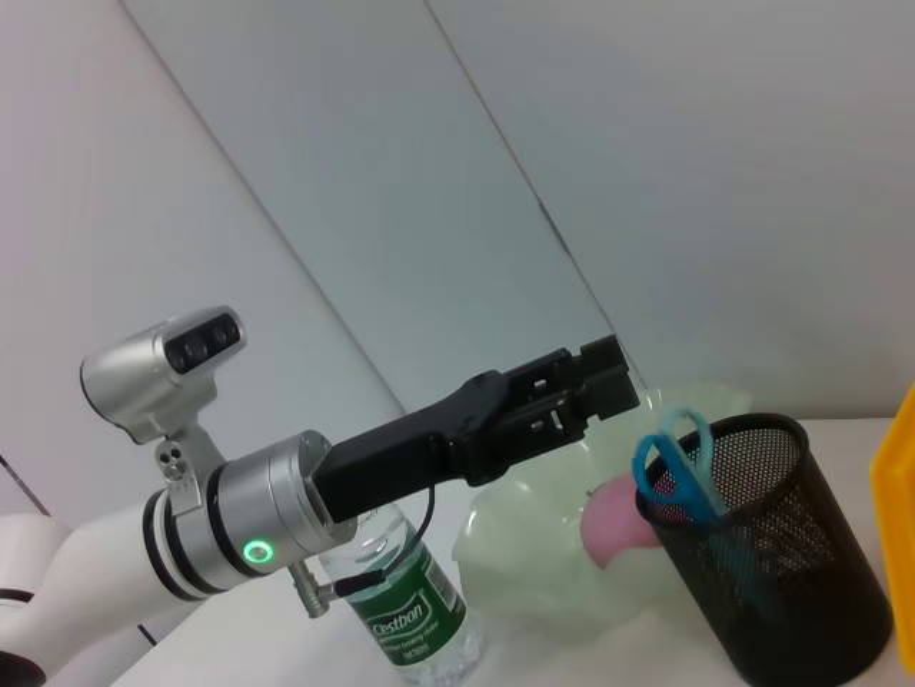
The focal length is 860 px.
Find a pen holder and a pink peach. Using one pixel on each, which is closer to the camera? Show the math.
Pen holder: at (794, 574), depth ≈ 37.3 cm
Pink peach: at (616, 523), depth ≈ 51.3 cm
Compare the depths: 37.3 < 51.3
Closer to the camera: pen holder
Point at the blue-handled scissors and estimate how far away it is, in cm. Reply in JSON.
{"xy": [685, 460], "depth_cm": 41.0}
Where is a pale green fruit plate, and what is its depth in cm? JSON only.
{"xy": [535, 538], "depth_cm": 60.8}
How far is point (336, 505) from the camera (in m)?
0.432
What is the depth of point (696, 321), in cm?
62.3
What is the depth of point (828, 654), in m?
0.383
